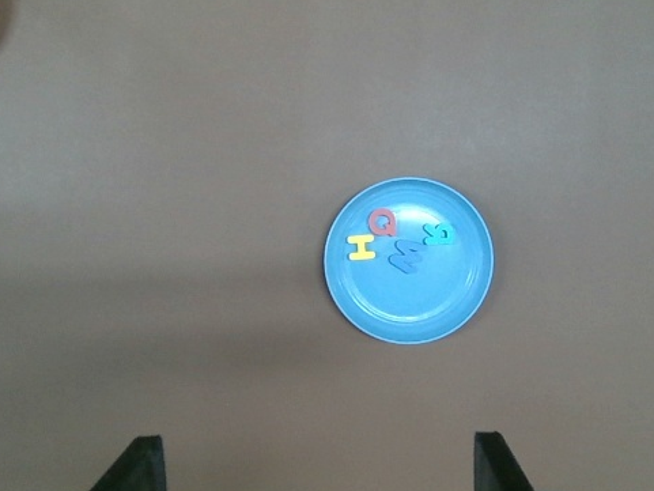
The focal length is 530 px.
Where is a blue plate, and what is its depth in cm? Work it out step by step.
Position in the image: (408, 246)
Endpoints: (349, 319), (468, 201)
Size in the image = sqrt((468 - 349)**2 + (319 - 201)**2) = 168 px
True size ~ 19.6 cm
Depth = focal length * true size / size in the image = 530 * 19.6 / 168 = 61.8 cm
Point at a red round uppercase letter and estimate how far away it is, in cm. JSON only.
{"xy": [386, 229], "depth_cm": 62.6}
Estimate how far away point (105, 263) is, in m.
0.650
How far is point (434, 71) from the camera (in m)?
0.611
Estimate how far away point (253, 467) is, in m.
0.670
